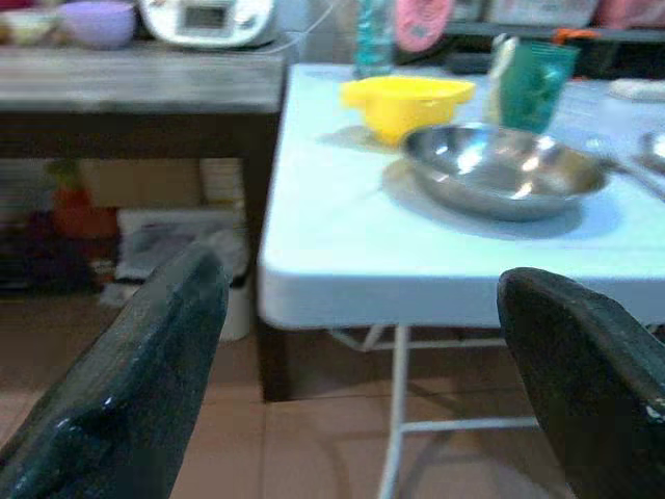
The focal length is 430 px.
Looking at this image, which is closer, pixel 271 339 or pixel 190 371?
pixel 190 371

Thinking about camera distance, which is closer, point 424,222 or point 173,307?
point 173,307

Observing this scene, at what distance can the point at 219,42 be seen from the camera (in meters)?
0.87

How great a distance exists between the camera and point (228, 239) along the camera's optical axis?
1063 mm

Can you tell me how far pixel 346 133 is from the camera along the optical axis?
0.47 metres

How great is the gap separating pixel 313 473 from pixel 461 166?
0.73m

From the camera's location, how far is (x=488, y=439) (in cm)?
92.7

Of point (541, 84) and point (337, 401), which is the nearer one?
point (541, 84)

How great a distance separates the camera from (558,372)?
0.08 m

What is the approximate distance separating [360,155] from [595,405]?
14.05 inches

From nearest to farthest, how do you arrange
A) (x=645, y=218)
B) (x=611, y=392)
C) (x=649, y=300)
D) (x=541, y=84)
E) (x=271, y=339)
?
(x=611, y=392)
(x=649, y=300)
(x=645, y=218)
(x=541, y=84)
(x=271, y=339)

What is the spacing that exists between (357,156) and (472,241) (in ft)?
0.54

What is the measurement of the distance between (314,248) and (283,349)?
68.7 cm

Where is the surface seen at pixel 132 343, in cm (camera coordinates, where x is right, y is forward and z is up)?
(-3.1, 6.3, -1.4)

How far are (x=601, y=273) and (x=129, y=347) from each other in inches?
10.44

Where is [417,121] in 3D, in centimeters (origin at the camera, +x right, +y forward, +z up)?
(7.6, 40.2, 12.1)

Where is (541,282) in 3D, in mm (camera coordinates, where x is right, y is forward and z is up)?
(43, 88, -7)

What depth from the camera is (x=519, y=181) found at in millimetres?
355

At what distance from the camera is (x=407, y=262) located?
25.3cm

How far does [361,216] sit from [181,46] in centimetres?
78.9

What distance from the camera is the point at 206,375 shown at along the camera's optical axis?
0.09 meters

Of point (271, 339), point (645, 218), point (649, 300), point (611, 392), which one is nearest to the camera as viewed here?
point (611, 392)

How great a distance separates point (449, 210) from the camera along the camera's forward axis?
12.29 inches
